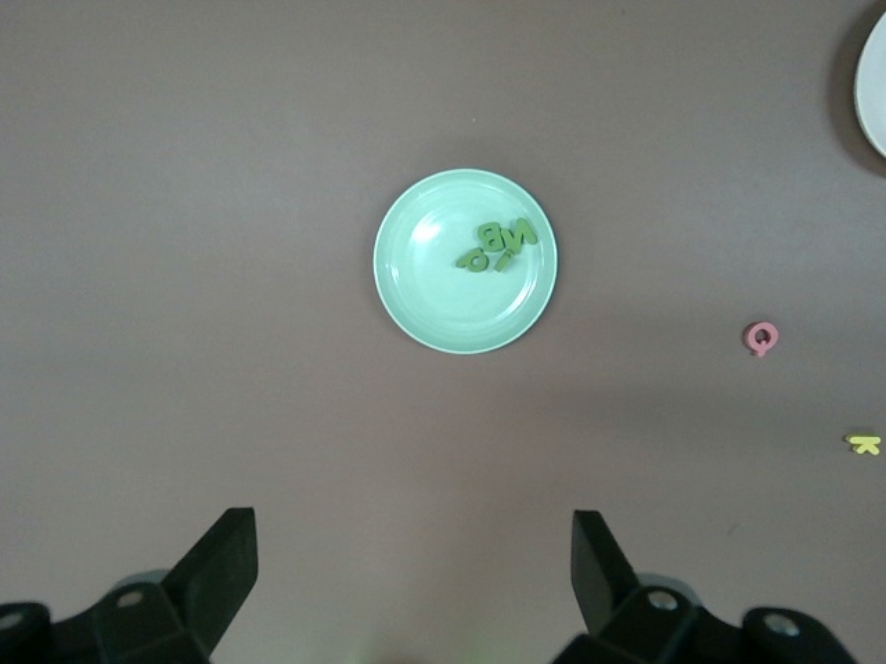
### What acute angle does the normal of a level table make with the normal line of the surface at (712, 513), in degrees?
0°

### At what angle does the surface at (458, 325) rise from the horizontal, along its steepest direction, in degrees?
19°

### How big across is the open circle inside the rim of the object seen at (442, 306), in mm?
186 millimeters

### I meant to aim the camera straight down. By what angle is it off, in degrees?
9°

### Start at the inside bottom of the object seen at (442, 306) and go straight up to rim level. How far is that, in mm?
18 millimeters

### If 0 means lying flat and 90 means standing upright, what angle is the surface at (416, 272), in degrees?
8°

